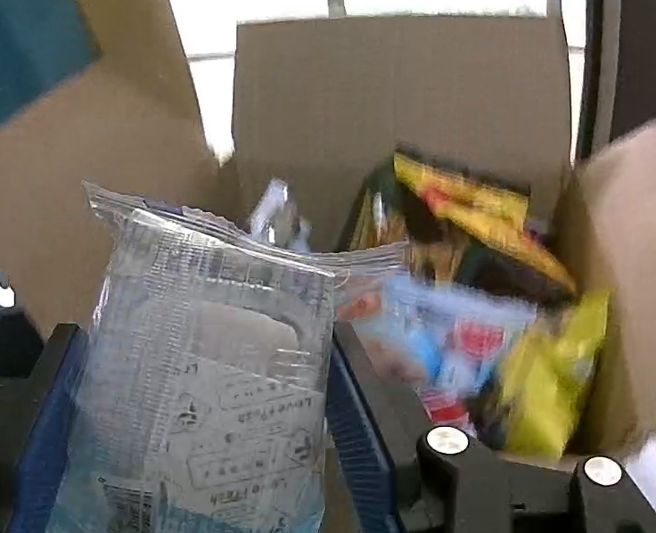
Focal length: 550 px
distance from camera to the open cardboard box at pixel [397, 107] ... 15.3 in
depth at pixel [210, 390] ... 4.3 in
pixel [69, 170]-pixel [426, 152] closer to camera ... pixel [69, 170]
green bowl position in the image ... no green bowl visible
